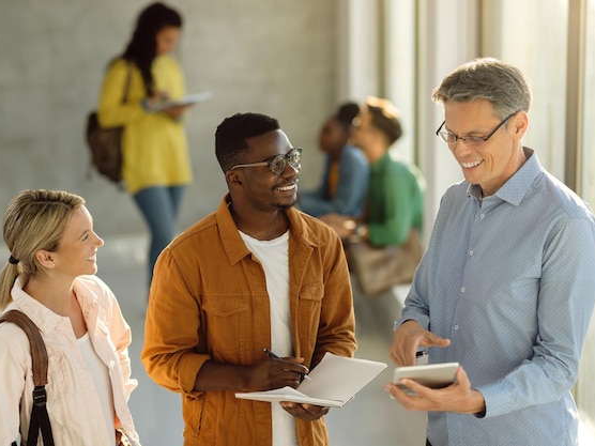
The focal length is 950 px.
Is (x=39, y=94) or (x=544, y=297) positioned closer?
(x=544, y=297)

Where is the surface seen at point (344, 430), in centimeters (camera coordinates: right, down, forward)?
(25, 111, 509)

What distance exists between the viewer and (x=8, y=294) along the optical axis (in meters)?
2.70

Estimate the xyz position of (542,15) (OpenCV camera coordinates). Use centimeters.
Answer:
(112, -95, 436)

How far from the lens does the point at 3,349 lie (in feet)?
8.21

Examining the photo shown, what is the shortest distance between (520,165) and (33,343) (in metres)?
1.38

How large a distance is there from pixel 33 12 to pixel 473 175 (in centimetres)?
845

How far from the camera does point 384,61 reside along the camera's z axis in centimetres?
959

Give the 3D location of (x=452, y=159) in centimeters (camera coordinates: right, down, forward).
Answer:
(93, -38, 574)

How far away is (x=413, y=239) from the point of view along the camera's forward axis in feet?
22.1

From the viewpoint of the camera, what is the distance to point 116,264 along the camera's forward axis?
932 cm

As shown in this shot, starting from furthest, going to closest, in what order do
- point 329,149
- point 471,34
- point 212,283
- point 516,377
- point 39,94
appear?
1. point 39,94
2. point 329,149
3. point 471,34
4. point 212,283
5. point 516,377

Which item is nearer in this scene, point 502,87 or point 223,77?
point 502,87

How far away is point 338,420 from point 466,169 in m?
3.03

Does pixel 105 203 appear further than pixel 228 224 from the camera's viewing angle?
Yes

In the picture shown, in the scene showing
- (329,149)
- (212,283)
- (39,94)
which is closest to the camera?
(212,283)

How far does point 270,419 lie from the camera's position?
8.98 feet

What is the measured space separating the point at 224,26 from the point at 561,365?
346 inches

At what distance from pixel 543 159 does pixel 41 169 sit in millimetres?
6993

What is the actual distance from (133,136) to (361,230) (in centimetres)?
179

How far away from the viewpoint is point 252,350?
2734 millimetres

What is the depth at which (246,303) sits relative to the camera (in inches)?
107

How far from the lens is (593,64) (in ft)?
12.4
